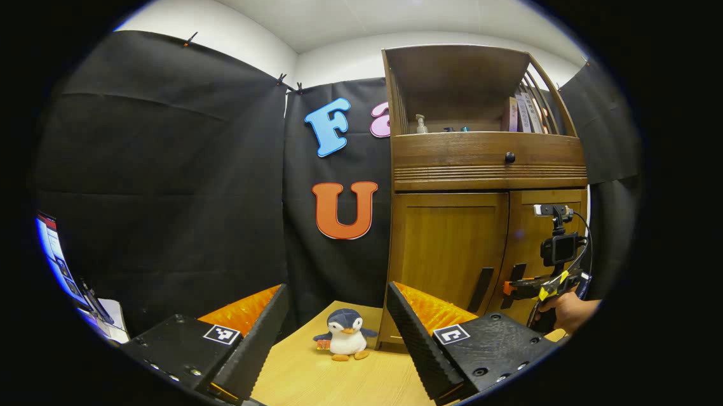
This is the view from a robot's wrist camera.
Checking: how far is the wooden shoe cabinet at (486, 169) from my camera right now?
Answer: 36.6 cm
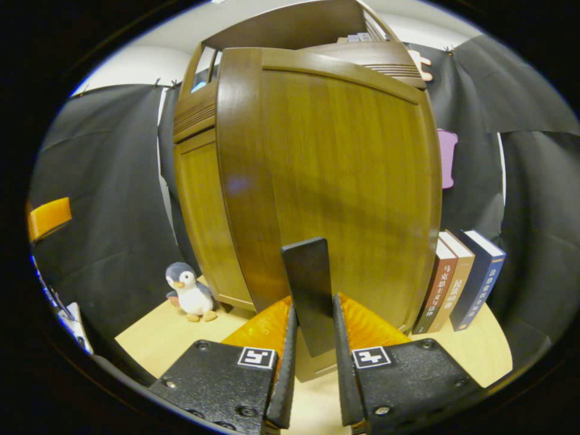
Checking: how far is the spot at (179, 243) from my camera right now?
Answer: 94.4 cm
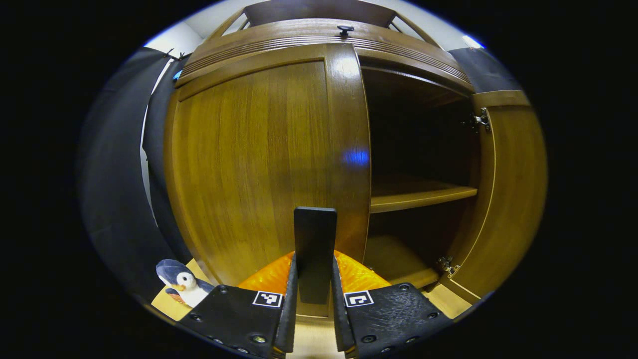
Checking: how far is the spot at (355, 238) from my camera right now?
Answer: 14.0 cm
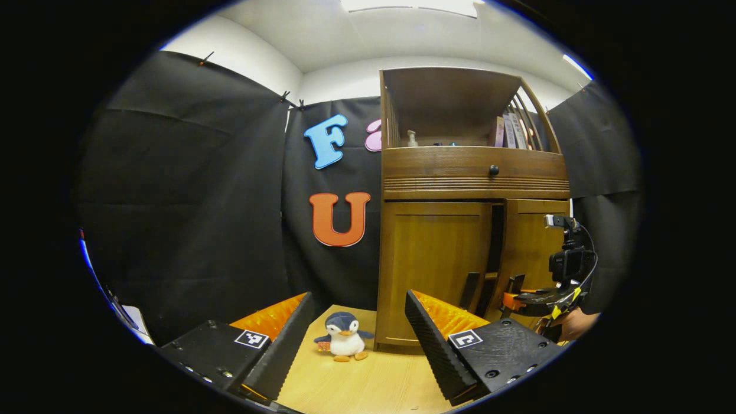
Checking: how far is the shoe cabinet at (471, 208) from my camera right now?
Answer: 37.7 cm
